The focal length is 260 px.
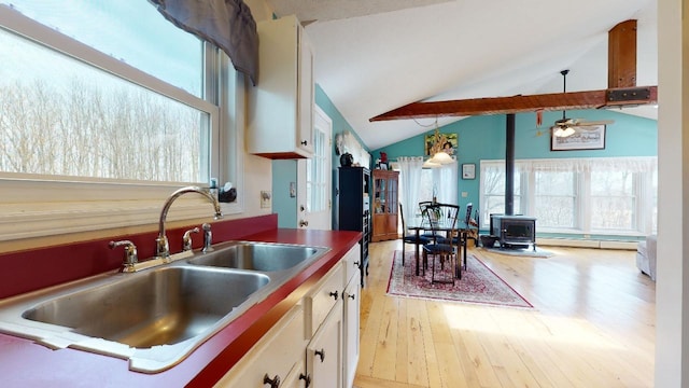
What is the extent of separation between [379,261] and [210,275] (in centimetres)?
367

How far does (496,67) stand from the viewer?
12.3ft

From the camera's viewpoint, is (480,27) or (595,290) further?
(595,290)

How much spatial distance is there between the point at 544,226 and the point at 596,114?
2.56m

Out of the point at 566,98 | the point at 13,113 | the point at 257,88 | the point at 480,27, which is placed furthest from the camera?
the point at 566,98

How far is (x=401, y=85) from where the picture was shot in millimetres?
3389

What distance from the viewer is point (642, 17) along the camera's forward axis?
3.02 metres

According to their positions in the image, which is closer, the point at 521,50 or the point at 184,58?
the point at 184,58

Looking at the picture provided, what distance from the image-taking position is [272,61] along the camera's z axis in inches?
54.4

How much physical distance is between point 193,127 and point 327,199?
206 cm

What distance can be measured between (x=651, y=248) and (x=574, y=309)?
6.44 feet

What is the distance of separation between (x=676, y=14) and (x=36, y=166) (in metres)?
2.29

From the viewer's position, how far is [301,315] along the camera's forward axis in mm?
758

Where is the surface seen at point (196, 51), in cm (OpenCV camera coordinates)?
(-70, -67, 125)

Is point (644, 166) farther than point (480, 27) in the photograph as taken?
Yes

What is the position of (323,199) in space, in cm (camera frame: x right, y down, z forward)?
(-24, 7, 306)

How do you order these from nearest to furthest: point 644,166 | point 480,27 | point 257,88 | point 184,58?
point 184,58 < point 257,88 < point 480,27 < point 644,166

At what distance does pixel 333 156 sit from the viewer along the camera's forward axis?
350 cm

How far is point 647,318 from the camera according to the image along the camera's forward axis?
7.77 feet

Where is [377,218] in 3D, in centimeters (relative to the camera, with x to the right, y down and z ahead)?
(70, 52, 564)

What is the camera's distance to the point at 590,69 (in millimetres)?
4293

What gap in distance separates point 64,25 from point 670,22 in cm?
220

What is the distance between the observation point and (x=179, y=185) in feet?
3.62
